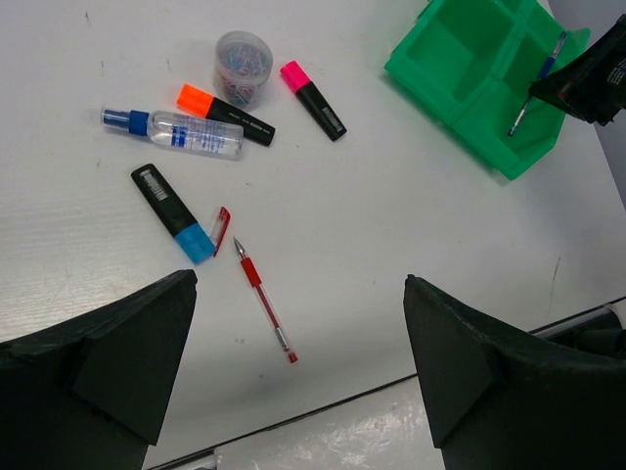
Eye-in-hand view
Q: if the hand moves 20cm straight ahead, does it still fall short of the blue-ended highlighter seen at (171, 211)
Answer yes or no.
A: No
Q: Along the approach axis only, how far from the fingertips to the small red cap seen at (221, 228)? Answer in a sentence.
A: Along where the gripper points, the separation between its tips and the small red cap seen at (221, 228) is 16.8cm.
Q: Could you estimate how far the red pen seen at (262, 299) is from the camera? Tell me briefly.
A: The depth of the red pen seen at (262, 299) is 38.2cm.
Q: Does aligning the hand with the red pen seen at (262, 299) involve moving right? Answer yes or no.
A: No
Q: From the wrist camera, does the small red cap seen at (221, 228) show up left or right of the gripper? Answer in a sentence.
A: To line up with the small red cap seen at (221, 228), the gripper must shift left.
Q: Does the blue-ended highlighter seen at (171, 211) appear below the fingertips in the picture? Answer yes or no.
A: No.
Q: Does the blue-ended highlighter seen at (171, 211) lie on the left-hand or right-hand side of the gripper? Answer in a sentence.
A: Aligning the TCP with the blue-ended highlighter seen at (171, 211) requires a shift to the left.
